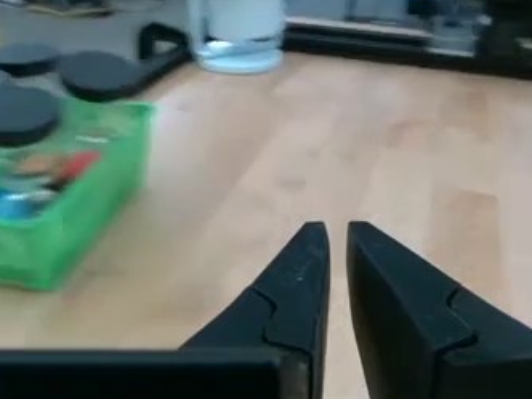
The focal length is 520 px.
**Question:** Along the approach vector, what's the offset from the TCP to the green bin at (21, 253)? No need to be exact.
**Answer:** 13 centimeters

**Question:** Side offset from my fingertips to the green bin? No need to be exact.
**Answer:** Left 14 centimeters

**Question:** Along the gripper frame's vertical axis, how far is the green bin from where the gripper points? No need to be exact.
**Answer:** Down 9 centimeters

